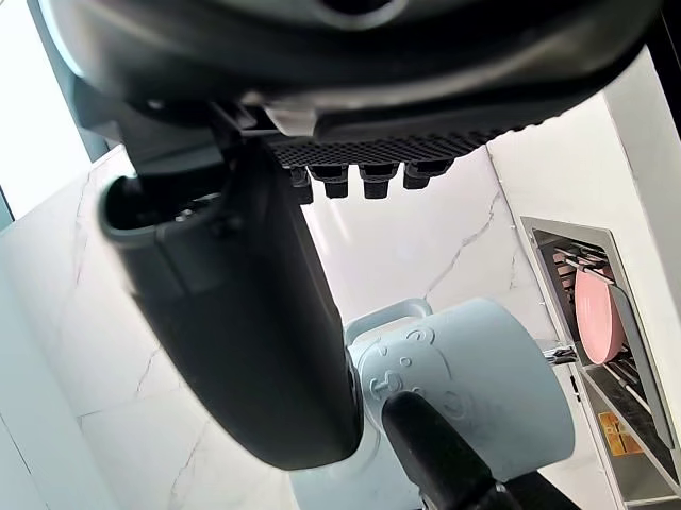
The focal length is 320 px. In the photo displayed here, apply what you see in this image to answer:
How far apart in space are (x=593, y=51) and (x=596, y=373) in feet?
2.670

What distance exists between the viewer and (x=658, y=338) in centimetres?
32.4

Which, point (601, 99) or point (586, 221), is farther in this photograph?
point (586, 221)

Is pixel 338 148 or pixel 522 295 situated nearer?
pixel 338 148

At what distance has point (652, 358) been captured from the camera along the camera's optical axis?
0.349m

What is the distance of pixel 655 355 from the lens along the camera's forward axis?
1.108 ft

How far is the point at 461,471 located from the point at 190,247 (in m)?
0.109

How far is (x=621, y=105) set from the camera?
0.868ft

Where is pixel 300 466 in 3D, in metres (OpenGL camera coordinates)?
(-0.011, -0.048, -0.074)

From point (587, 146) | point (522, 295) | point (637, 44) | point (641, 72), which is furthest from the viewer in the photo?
point (522, 295)

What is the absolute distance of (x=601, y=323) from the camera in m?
0.525

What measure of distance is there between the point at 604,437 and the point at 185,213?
0.990m

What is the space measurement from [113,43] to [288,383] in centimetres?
5.8

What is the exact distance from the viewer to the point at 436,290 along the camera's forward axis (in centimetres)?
89.1

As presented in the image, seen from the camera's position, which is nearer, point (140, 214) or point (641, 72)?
point (140, 214)

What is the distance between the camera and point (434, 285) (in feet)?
2.922

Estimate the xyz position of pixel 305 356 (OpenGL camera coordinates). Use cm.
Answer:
(-0.8, -1.9, -6.4)

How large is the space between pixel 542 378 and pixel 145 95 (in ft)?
0.593

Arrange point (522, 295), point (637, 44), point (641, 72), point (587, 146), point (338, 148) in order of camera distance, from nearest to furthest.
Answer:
point (637, 44), point (338, 148), point (641, 72), point (587, 146), point (522, 295)

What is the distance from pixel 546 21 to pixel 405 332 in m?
0.148

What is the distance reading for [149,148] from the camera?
0.049m

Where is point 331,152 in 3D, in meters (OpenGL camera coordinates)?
(-0.004, 0.026, -0.079)

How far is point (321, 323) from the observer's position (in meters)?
0.069
